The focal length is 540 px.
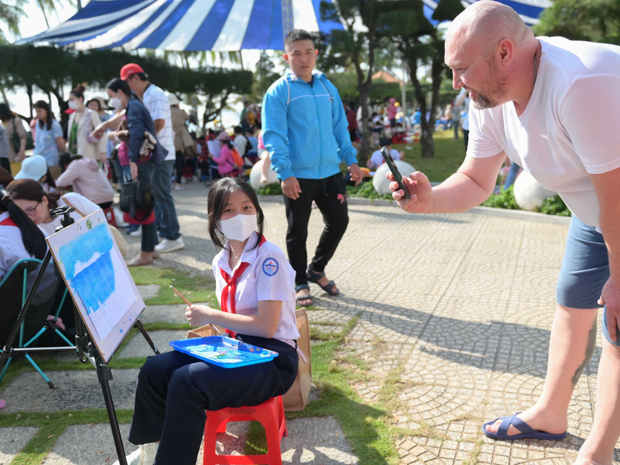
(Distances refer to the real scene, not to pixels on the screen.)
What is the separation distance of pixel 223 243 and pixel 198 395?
0.83 metres

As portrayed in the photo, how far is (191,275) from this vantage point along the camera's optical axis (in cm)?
548

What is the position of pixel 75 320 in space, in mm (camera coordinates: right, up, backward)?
(-1212, -452, -2866)

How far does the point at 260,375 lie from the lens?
2218 mm

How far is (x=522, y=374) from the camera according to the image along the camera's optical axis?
3.10 m

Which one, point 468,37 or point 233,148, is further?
point 233,148

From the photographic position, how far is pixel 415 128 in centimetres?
2951

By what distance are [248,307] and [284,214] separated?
5998 millimetres

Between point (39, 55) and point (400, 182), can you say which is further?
point (39, 55)

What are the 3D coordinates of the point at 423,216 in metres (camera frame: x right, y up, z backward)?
(1.66, 0.23, -7.86)

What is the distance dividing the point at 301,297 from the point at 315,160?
111 cm

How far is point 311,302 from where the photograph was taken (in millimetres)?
4413

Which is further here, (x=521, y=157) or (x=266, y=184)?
(x=266, y=184)

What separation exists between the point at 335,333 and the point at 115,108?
6.18m

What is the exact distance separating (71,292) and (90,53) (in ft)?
59.6

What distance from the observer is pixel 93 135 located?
7.49 m

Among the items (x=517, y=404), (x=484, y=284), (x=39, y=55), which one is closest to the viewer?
(x=517, y=404)

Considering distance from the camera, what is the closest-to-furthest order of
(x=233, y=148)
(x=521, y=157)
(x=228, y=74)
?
(x=521, y=157)
(x=233, y=148)
(x=228, y=74)

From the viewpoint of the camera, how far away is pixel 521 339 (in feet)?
11.7

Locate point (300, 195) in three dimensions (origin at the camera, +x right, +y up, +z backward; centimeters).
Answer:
(-7, 30, -430)

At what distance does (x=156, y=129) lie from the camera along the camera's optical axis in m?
6.05

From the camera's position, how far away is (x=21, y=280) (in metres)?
3.07

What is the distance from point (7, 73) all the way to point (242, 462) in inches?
735
